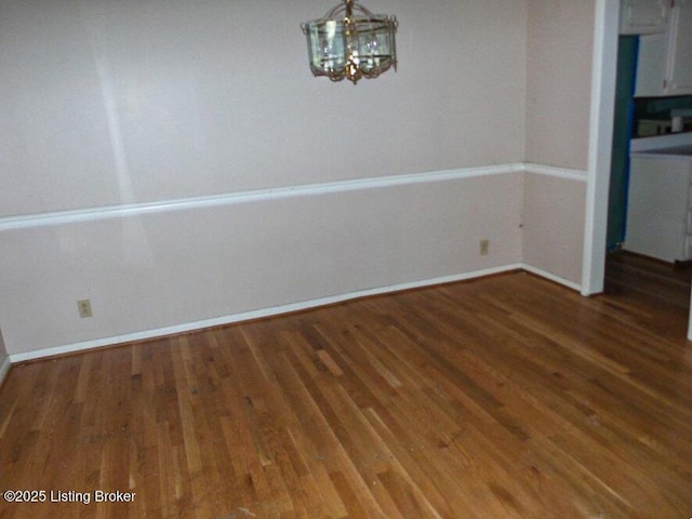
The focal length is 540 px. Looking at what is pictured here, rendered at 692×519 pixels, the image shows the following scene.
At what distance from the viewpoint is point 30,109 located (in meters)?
3.09

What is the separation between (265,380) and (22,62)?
223cm

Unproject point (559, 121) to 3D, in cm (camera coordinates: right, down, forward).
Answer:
(153, -99, 386)

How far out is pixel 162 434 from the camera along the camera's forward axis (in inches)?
99.6

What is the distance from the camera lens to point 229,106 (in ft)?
11.3

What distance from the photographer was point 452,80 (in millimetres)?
3928

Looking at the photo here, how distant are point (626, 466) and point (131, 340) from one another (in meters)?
2.93

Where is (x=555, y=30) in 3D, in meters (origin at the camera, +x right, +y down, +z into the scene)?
(1.45, -1.59, 3.75)

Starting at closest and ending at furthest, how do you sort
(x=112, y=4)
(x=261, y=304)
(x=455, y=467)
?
1. (x=455, y=467)
2. (x=112, y=4)
3. (x=261, y=304)

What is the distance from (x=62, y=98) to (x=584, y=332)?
11.1 feet

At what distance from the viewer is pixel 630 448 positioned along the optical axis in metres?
2.20

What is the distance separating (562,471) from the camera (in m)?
2.10

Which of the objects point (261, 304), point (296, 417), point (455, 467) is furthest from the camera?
point (261, 304)

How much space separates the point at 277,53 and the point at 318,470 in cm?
255

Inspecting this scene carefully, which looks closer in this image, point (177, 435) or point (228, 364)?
point (177, 435)

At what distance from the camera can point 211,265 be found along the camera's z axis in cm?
365

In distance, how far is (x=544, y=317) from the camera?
3533mm

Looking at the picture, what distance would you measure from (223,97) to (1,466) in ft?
7.62

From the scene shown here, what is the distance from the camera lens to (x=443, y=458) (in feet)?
7.31

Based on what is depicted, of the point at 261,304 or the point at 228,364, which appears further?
the point at 261,304

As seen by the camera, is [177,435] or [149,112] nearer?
[177,435]

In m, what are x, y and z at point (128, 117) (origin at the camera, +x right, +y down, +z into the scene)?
(-1.32, -0.86, 3.28)

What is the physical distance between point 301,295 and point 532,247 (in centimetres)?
190
